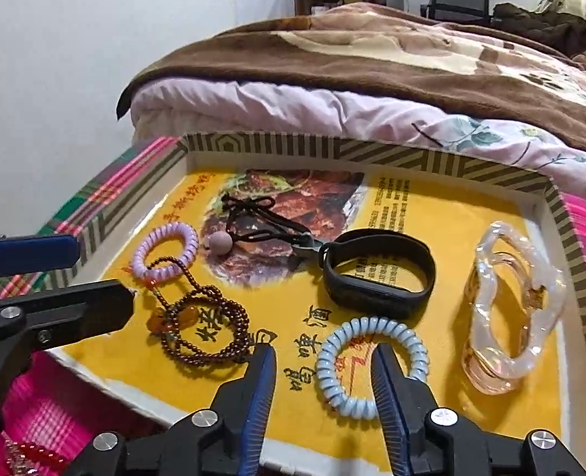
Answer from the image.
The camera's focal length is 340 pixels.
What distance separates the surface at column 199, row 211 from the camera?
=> 26.5 cm
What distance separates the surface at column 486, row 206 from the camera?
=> 23.5 cm
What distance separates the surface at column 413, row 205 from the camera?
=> 24.2 cm
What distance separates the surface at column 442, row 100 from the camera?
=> 52.5 cm
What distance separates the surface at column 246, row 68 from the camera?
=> 65.9 cm
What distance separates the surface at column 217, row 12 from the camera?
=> 156.5 cm
